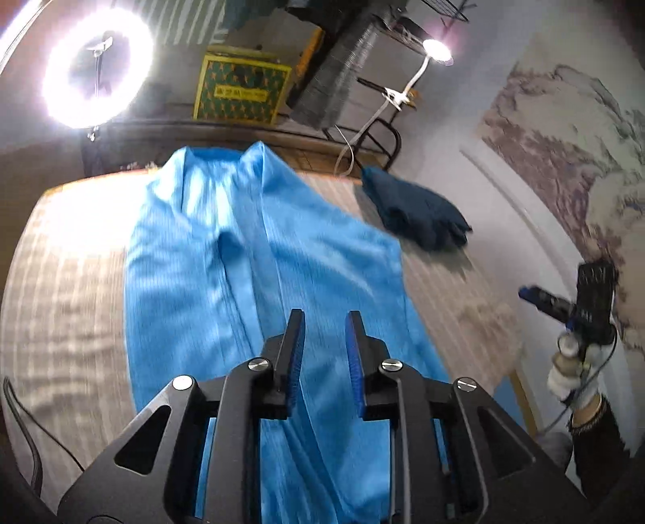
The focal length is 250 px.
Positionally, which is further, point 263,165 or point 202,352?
point 263,165

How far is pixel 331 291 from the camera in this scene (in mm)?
385

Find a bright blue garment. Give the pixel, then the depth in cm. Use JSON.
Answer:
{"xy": [258, 273], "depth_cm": 35.4}

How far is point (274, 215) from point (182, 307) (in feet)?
0.814

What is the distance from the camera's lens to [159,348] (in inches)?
9.86

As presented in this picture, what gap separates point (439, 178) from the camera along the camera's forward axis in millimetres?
1403

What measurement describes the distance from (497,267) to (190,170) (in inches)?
55.05

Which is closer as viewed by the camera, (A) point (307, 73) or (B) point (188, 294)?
(B) point (188, 294)

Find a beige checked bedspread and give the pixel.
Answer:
(69, 290)

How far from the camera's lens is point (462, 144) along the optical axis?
1214 millimetres

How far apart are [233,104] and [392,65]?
100.7 centimetres

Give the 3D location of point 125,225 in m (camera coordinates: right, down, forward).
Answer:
(-0.351, -0.055, 0.336)

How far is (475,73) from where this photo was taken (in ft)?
3.249

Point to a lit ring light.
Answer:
[96, 68]

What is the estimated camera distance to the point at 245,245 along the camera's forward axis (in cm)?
36.7

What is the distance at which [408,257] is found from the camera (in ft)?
1.878

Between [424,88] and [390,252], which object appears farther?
[424,88]

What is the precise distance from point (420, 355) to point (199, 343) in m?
0.345

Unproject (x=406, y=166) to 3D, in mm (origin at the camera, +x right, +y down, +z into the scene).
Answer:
(568, -637, 1618)
